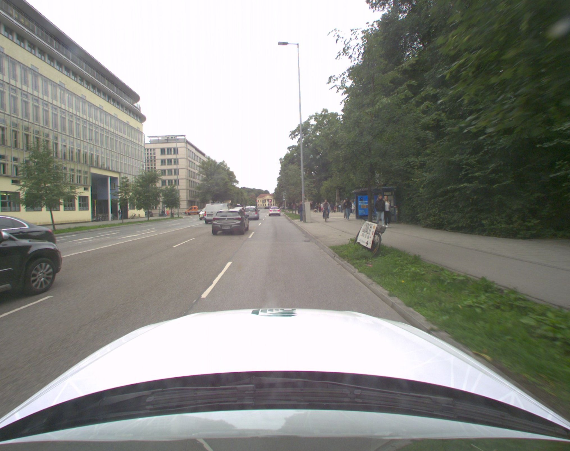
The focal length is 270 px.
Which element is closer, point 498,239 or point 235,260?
point 235,260

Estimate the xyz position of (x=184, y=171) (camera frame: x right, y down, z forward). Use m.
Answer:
(-29.75, -15.57, 77.32)

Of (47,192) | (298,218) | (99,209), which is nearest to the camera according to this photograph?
(47,192)

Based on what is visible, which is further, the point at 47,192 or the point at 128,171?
the point at 128,171

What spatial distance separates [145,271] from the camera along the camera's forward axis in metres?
6.36

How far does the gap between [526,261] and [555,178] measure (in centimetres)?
593

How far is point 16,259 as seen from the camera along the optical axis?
4521 mm

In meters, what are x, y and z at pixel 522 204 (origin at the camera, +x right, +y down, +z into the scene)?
(8.28, -0.74, 10.02)

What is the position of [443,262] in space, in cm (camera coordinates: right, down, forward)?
(336, 77, 611)

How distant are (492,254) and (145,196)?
36026 millimetres

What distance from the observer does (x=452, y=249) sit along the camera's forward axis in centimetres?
769

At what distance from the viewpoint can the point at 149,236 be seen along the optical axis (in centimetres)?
1400

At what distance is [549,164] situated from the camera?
939 centimetres

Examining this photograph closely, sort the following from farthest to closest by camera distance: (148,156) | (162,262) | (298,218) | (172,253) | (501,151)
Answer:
(148,156) → (298,218) → (501,151) → (172,253) → (162,262)

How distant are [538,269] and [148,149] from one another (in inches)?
3406

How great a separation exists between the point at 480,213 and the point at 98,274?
12.7 m

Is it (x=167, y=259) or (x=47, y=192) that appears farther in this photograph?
(x=47, y=192)

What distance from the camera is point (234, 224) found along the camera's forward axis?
1404 centimetres

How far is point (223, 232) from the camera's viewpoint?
15.6 m

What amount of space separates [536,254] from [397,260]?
3111mm

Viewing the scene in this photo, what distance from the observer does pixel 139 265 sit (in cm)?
702

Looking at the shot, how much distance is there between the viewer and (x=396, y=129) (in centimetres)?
731

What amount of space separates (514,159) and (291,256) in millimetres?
8935
